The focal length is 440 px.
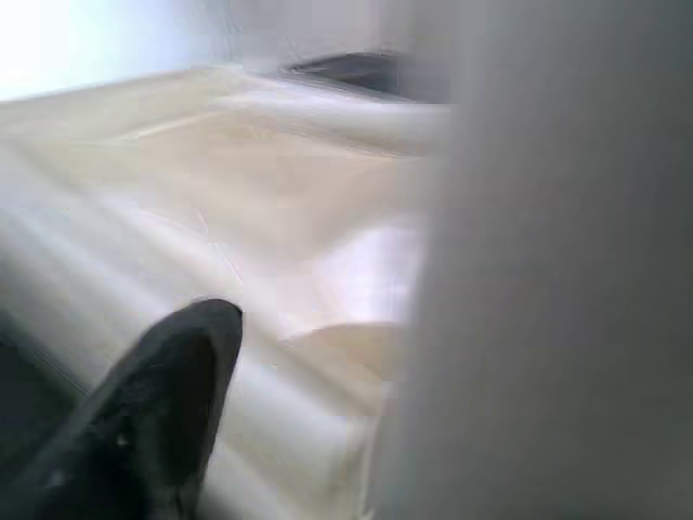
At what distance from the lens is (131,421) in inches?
2.46

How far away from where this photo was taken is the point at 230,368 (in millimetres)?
83

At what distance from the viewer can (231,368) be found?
0.083 m

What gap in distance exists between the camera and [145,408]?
2.53 inches

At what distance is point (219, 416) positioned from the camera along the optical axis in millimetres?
81

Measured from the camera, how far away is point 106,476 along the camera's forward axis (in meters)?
0.060
